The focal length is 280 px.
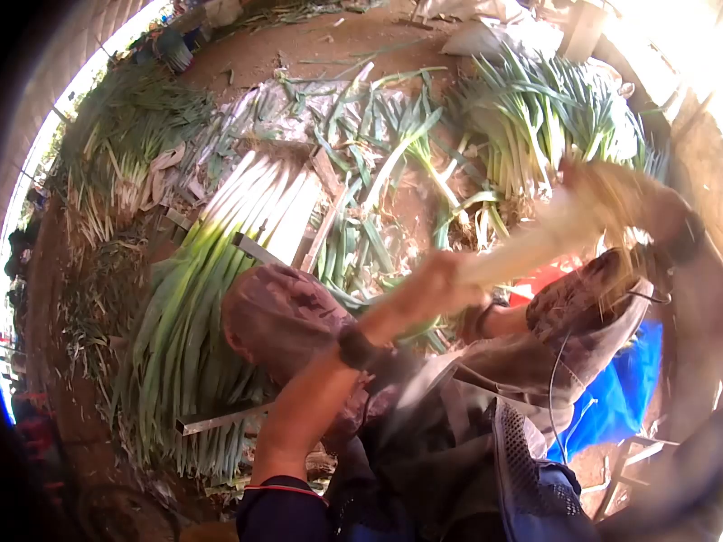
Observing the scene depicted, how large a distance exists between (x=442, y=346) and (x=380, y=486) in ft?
1.694

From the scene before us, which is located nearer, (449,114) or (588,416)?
(588,416)

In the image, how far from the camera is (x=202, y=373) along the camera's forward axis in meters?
0.472

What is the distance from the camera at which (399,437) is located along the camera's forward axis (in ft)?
1.246

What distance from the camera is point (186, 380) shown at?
449 millimetres

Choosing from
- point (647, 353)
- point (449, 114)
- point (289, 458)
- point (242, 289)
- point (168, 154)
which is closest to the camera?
point (289, 458)

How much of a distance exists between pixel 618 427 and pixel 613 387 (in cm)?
14.0

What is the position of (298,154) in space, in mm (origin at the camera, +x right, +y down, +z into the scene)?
(-163, -284, 633)

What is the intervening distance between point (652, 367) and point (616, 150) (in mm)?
750

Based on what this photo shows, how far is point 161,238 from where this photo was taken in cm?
121.3

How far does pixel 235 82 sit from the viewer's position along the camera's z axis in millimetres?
1451

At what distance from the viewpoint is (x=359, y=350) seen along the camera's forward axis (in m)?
0.303

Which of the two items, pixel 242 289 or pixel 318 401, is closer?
pixel 318 401

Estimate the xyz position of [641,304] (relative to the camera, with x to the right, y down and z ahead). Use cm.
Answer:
(43.2, 5.2, 26.4)

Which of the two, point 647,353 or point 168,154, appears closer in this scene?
point 647,353

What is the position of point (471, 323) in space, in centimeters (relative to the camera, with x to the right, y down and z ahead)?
(31.7, 15.4, 75.4)

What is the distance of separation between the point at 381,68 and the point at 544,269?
1.295 metres

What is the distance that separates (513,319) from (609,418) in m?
0.473

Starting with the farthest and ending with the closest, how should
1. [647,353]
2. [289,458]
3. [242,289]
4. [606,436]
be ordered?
[647,353]
[606,436]
[242,289]
[289,458]

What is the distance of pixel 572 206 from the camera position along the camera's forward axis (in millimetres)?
146

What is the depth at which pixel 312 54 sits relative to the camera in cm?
136.7

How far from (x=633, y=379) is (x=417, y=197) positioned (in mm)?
962

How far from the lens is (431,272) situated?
0.295 metres
